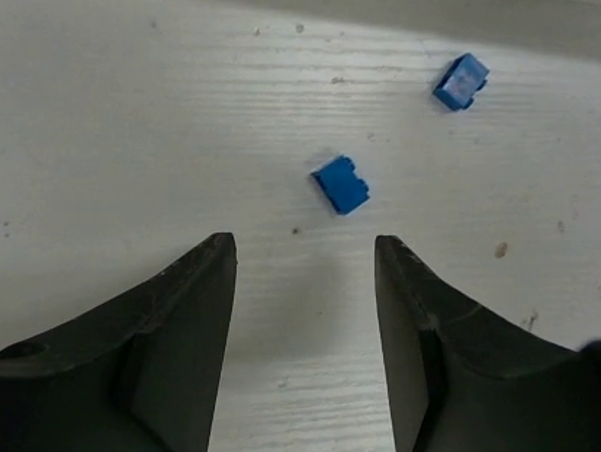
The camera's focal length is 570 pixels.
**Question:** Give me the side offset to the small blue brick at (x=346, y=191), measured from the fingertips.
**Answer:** right by 0.4 inches

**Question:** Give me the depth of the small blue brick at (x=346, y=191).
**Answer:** roughly 6.8 inches

